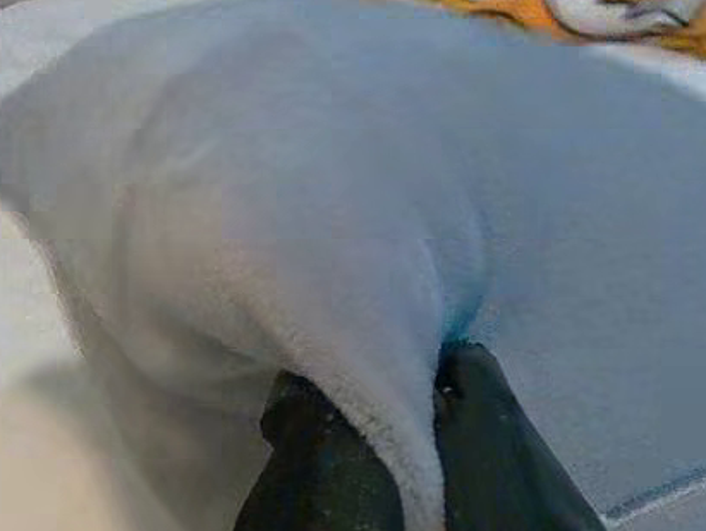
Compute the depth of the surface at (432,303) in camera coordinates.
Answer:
Roughly 8.2 cm
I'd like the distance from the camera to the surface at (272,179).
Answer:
Roughly 8.9 cm
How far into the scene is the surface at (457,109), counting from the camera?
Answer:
Roughly 12.5 cm
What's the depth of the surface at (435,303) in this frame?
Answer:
Roughly 8.3 cm
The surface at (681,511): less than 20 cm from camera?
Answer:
Yes
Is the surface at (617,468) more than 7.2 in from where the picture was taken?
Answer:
No
